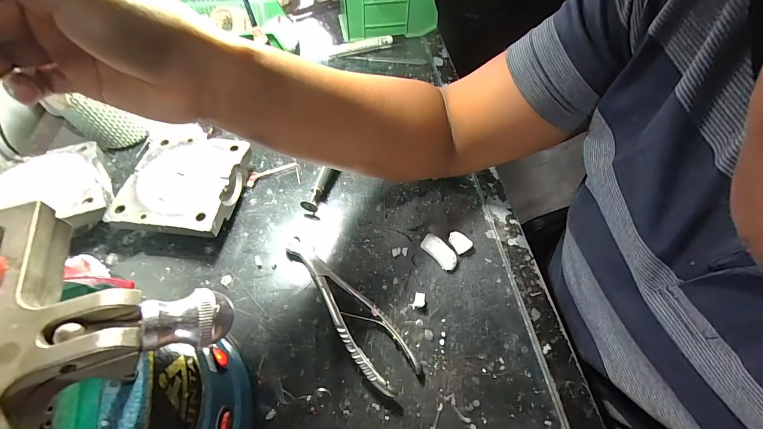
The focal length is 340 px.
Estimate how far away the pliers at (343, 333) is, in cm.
33.5
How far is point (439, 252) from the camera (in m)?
0.358
